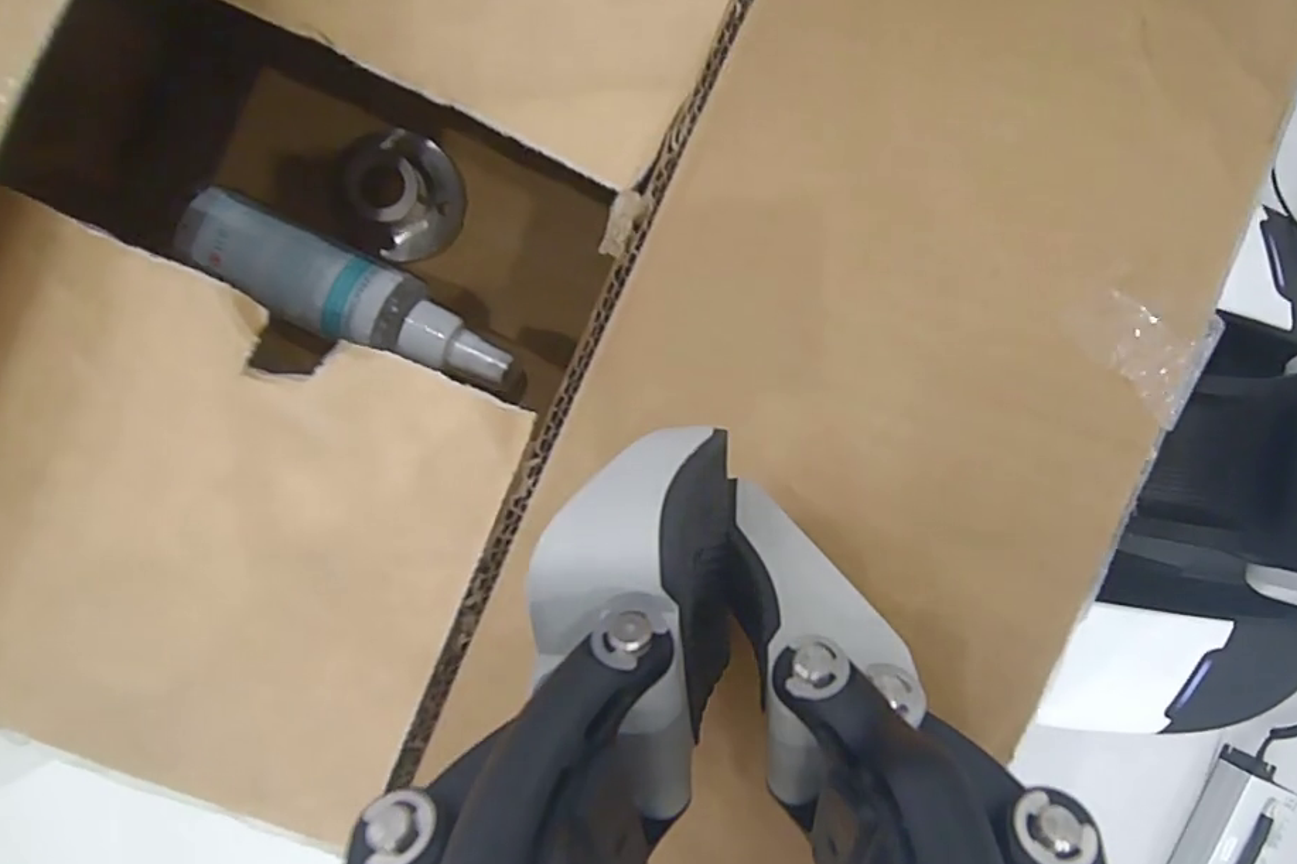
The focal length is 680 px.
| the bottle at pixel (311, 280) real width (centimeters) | 3.4 |
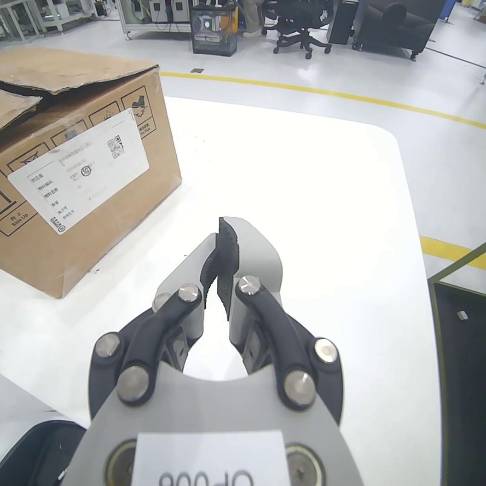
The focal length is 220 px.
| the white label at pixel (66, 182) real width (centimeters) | 7.2 |
